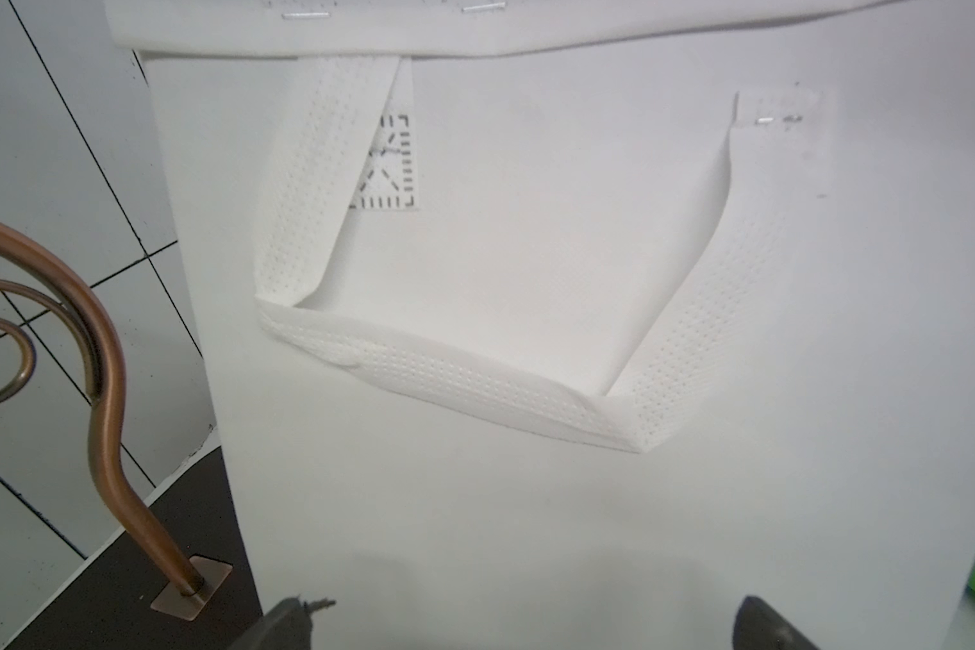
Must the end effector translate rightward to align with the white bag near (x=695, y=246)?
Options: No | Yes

Yes

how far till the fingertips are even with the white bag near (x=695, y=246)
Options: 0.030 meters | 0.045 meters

0.045 meters

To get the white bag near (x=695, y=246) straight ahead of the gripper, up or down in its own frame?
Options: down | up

up

